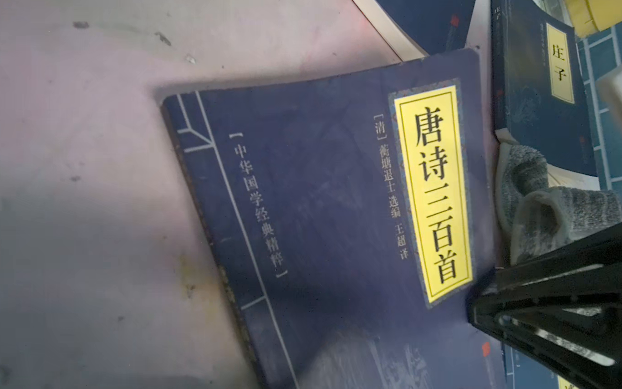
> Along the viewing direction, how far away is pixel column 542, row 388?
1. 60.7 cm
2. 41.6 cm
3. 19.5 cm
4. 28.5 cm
3
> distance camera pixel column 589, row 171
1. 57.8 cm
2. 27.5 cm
2
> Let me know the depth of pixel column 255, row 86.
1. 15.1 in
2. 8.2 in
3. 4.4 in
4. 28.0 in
3
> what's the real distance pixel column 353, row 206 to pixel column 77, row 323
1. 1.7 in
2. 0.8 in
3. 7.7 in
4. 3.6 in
4
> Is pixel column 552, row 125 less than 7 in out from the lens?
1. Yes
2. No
2
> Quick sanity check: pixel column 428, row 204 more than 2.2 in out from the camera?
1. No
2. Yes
2
